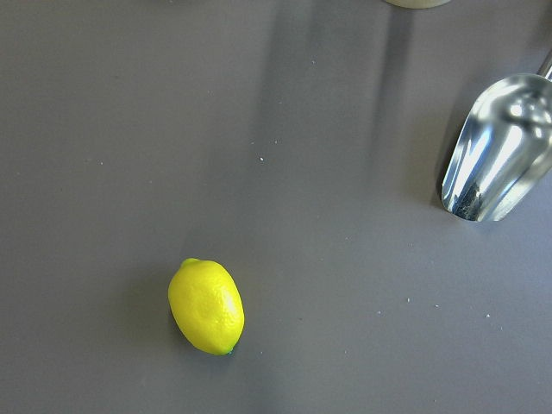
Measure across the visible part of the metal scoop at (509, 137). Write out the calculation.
Physical size ≈ 15.0 cm
Endpoints: (480, 220), (533, 74)
Size in pixels = √((533 - 480)² + (220 - 74)²) = 155 px
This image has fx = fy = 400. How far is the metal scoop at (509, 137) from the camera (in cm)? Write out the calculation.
Depth = focal length · physical size / size in pixels = 400 · 15.0 / 155 = 38.7 cm
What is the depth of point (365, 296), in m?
0.405
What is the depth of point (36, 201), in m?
0.415
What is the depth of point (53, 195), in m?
0.416
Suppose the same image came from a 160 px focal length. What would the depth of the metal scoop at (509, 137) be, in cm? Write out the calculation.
Depth = focal length · physical size / size in pixels = 160 · 15.0 / 155 = 15.5 cm
